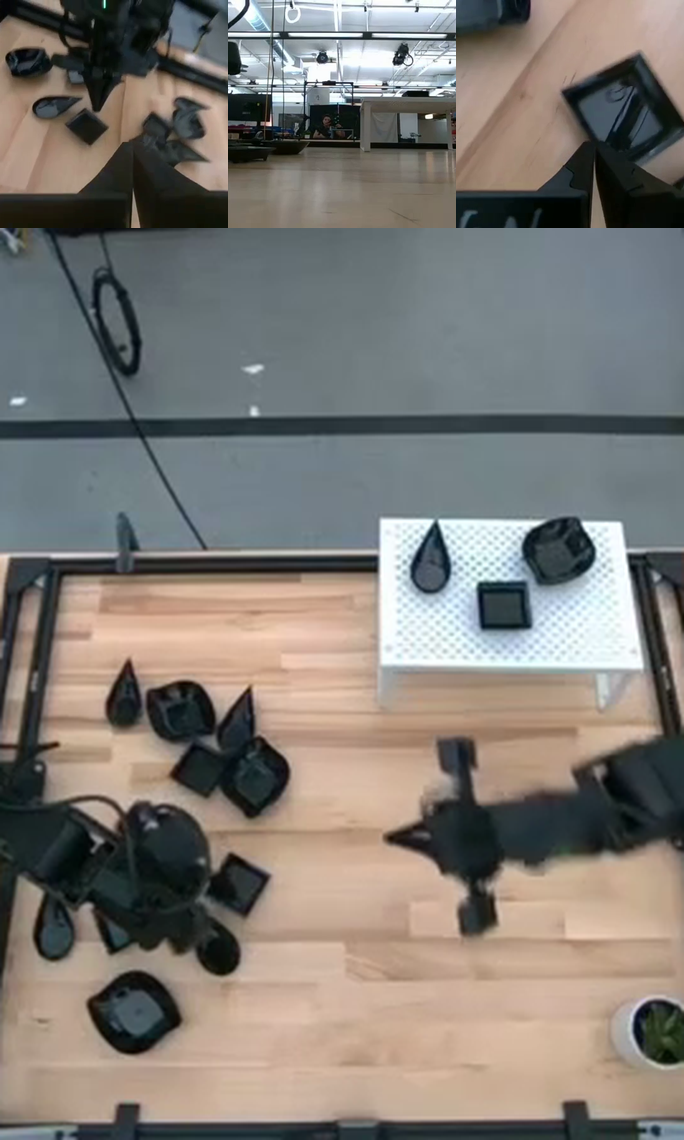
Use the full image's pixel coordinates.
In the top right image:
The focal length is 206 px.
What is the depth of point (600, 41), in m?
0.155
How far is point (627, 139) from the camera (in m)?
0.135
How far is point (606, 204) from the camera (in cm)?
8.2
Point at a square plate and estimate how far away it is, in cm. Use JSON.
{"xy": [628, 114], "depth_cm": 13.9}
